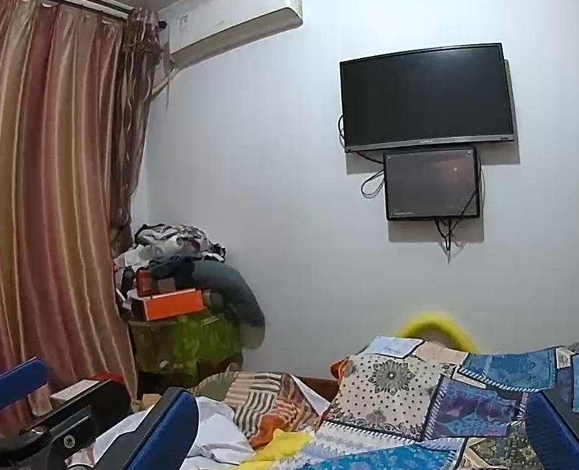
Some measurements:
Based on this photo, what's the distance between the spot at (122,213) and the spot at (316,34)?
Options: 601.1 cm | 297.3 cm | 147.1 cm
147.1 cm
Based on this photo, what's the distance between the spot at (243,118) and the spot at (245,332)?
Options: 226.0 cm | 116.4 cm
116.4 cm
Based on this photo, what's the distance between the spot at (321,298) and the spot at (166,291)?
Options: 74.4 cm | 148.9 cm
74.4 cm
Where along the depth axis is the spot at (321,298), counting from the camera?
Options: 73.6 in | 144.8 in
73.6 in
